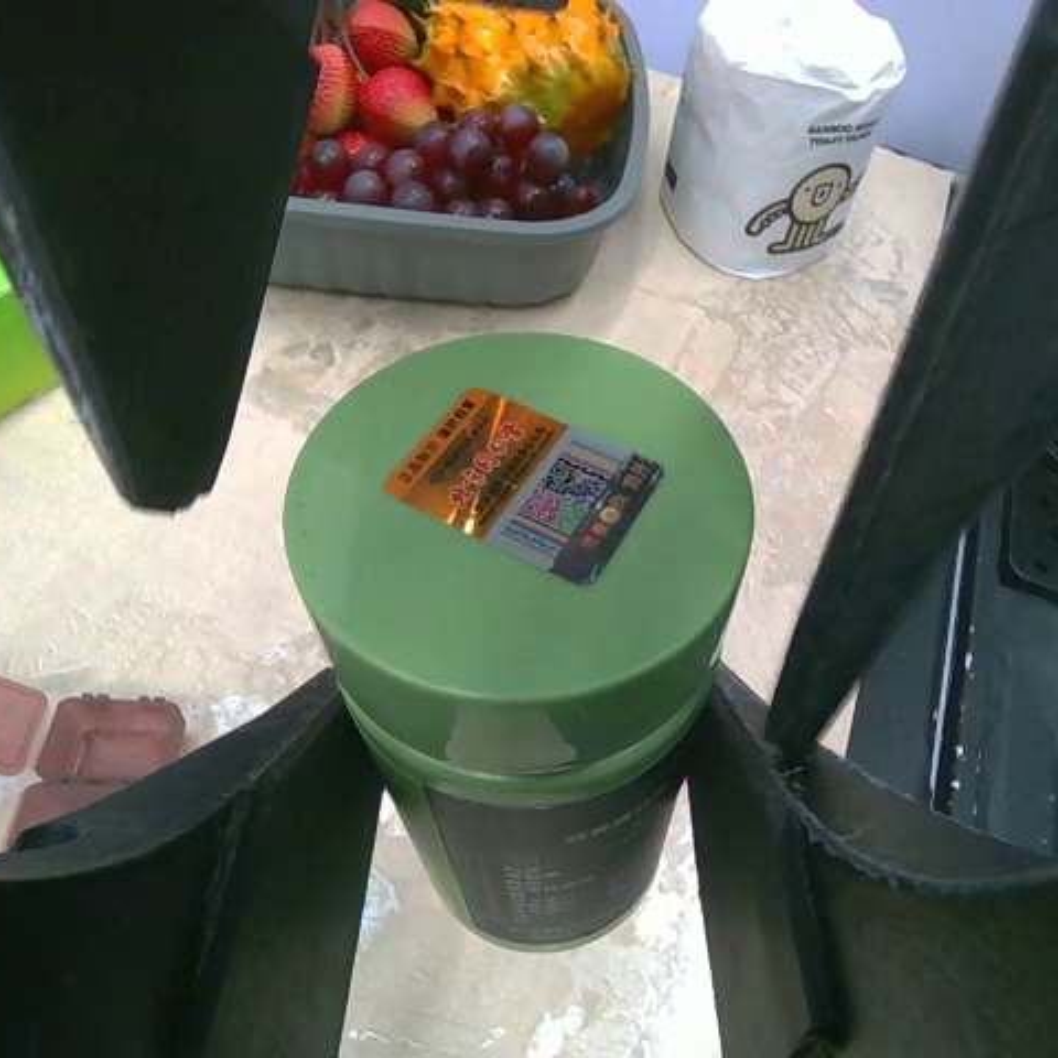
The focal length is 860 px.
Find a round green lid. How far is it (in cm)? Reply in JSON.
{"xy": [519, 519], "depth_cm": 8.9}
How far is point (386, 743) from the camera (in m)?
0.10
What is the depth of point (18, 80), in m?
0.08
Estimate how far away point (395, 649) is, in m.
0.08
